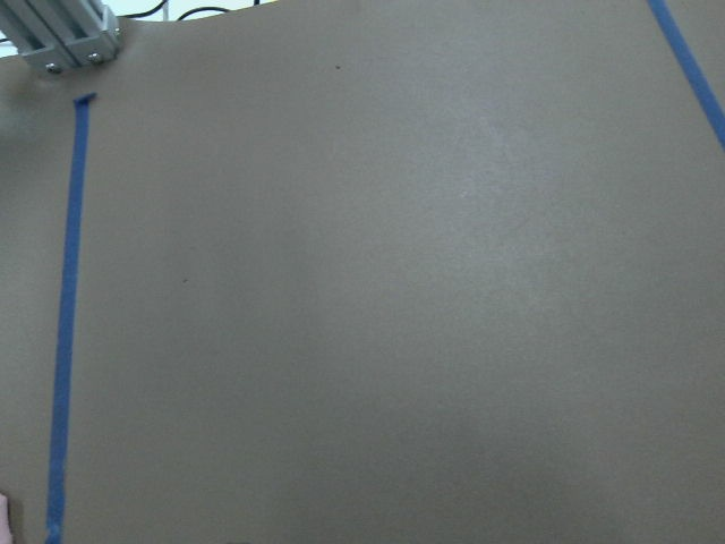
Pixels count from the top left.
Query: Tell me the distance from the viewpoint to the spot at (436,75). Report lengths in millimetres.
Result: 345 millimetres.
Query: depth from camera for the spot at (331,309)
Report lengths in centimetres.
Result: 29.0 centimetres.
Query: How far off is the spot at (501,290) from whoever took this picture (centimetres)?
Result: 28.2 centimetres.
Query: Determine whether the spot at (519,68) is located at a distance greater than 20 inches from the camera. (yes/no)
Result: No.
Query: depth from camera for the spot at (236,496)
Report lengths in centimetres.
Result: 25.8 centimetres.
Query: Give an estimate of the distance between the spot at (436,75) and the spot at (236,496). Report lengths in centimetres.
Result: 27.8 centimetres.
